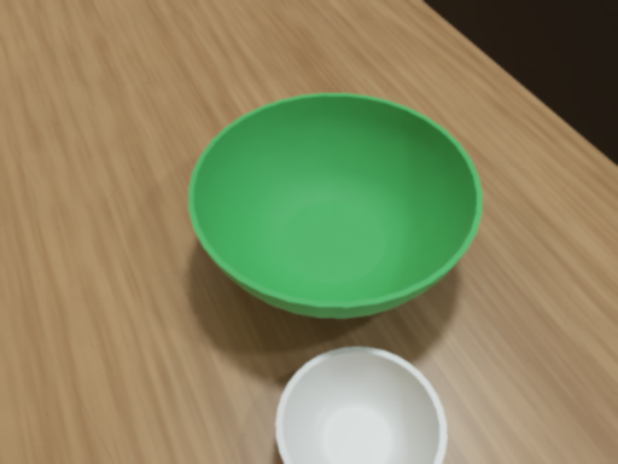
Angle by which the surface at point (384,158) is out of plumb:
39 degrees
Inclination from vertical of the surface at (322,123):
24 degrees
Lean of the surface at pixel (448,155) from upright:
15 degrees
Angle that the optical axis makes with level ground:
50 degrees
